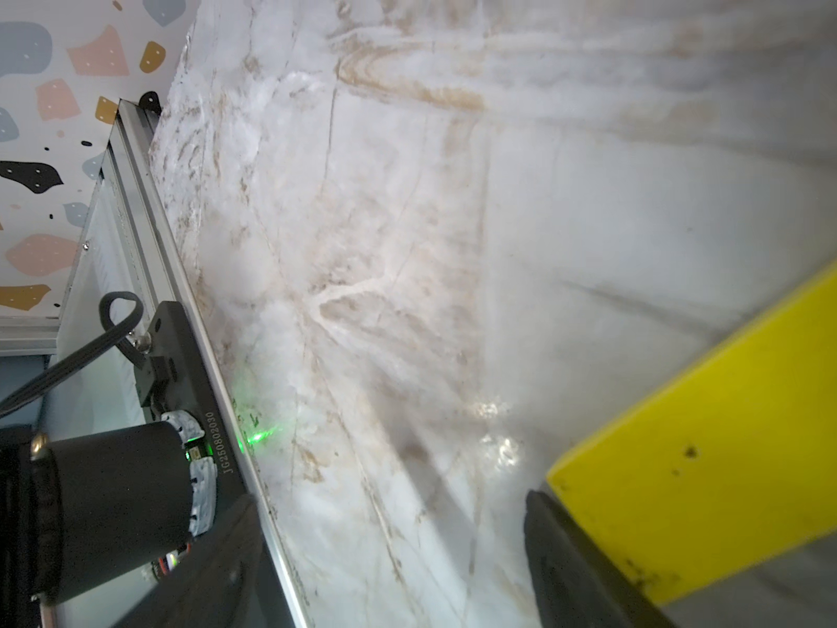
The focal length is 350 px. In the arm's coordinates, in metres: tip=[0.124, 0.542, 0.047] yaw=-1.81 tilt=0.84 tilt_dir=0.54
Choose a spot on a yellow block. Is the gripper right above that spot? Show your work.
Yellow block: at (742, 413)
Going straight down, the gripper lands at: (443, 485)
Gap right in the image ≈ 0.071 m
Gap up in the image ≈ 0.031 m
Image right, in the arm's axes = (cos(yaw), sin(yaw)) = (cos(-1.81), sin(-1.81)) = (-0.237, -0.972)
Image up, in the arm's axes = (-sin(yaw), cos(yaw)) = (0.972, -0.237)
Move = gap right × image right + gap up × image up = 0.071 × (-0.237, -0.972) + 0.031 × (0.972, -0.237) = (0.013, -0.076) m
New position = tip + move = (0.124, 0.542) + (0.013, -0.076) = (0.137, 0.466) m
Length of the move = √(0.013² + (-0.076)²) = 0.077 m
Lined up (within 0.02 m)? 0.077 ≥ 0.02, so no
